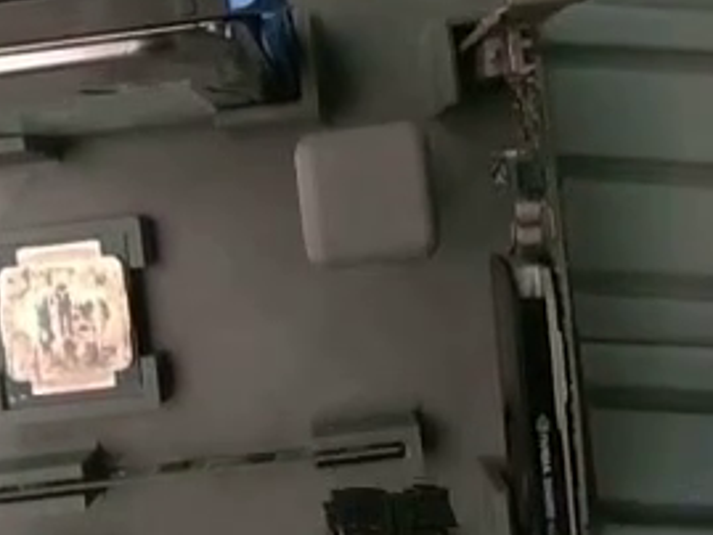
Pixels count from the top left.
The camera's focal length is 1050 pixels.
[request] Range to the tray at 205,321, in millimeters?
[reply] Roughly 363 mm
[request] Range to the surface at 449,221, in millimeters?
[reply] Roughly 361 mm
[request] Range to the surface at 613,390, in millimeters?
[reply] Roughly 375 mm
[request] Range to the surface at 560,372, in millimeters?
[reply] Roughly 290 mm
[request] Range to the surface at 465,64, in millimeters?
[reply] Roughly 328 mm
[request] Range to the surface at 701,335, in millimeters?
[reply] Roughly 373 mm
